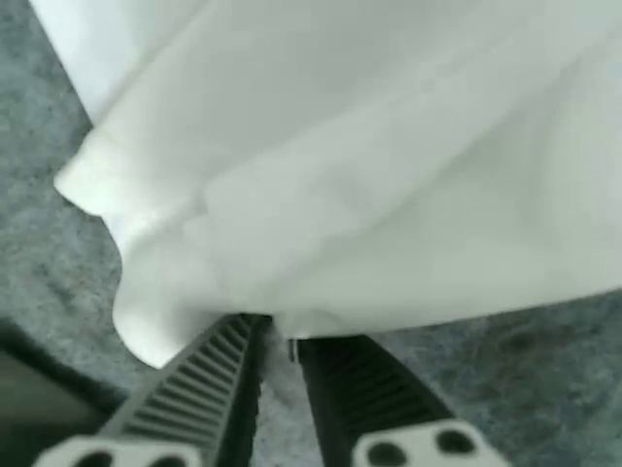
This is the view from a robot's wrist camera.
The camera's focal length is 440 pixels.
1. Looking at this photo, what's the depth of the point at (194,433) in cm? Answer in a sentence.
From the look of it, the point at (194,433) is 10.0 cm from the camera.
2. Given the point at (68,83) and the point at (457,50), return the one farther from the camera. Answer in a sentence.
Comparing the point at (68,83) with the point at (457,50), the object at greater depth is the point at (457,50).
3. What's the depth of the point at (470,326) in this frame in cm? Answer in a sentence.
Along the camera's viewing axis, the point at (470,326) is 14.7 cm out.
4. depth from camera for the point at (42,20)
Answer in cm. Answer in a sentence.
The distance from the camera to the point at (42,20) comes out to 9.4 cm.
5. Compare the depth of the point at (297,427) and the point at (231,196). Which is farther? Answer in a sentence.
Comparing the point at (231,196) and the point at (297,427), the more distant object is the point at (297,427).
